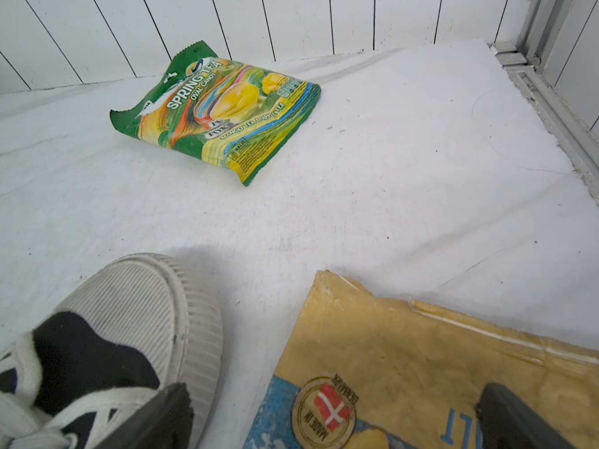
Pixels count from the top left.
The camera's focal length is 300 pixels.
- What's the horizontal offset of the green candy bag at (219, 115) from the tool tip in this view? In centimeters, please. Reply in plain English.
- Measured left/right from the fingertips, the green candy bag at (219, 115) sits 11 cm left.
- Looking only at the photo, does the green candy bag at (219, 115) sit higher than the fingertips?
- Yes.
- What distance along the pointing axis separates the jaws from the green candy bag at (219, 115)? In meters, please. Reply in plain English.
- In the gripper's forward direction, the gap from the tips to the green candy bag at (219, 115) measures 0.22 m.
